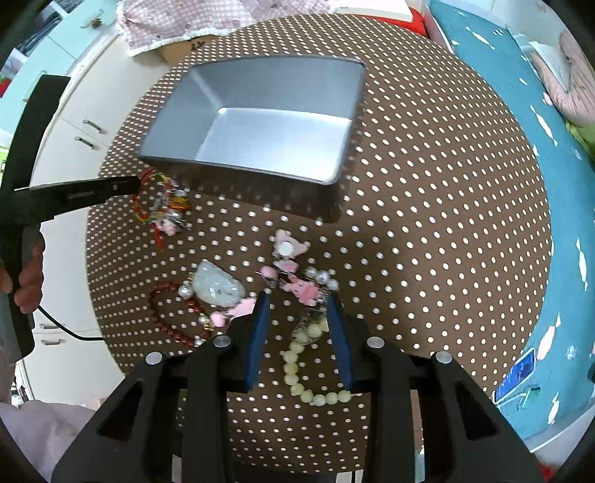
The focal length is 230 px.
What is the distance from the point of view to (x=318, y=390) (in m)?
0.141

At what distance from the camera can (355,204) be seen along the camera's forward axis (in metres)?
0.158

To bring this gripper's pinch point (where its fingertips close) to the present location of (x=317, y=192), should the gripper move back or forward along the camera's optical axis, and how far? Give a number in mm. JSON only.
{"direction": "back", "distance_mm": 21}

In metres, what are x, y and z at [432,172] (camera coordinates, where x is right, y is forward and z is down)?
(0.105, 0.150, -0.054)

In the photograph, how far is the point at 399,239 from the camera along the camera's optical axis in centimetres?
14.8

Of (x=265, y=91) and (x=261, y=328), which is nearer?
(x=261, y=328)

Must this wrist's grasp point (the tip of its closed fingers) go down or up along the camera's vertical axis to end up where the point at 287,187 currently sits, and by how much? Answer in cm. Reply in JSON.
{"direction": "up", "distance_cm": 6.4}

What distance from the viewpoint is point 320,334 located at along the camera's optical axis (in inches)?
5.69

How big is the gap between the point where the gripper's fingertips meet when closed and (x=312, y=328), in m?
0.028

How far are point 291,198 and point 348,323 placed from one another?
76 millimetres

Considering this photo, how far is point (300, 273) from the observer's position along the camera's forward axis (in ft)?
0.519

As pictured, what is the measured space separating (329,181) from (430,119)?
0.145 metres

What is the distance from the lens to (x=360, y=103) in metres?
0.109

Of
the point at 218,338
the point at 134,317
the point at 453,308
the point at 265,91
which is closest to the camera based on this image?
the point at 218,338

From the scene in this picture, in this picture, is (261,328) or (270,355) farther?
(270,355)

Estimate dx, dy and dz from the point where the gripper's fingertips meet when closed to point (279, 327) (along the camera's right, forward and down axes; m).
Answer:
(-0.013, 0.026, 0.024)

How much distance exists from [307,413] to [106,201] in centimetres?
32.4

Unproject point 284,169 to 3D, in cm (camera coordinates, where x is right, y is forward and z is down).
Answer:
(-1.0, 17.0, -5.6)

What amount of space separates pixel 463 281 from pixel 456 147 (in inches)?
4.38

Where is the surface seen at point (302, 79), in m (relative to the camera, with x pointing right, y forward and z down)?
(0.004, 0.135, -0.118)

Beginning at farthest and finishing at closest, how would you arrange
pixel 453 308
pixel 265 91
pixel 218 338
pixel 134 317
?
pixel 134 317, pixel 265 91, pixel 453 308, pixel 218 338

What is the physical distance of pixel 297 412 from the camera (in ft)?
0.462

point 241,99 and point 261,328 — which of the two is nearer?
point 261,328

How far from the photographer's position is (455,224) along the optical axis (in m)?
0.141

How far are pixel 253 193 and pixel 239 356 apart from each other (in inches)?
3.95

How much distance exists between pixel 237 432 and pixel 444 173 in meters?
0.277

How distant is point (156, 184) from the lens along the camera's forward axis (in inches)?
7.89
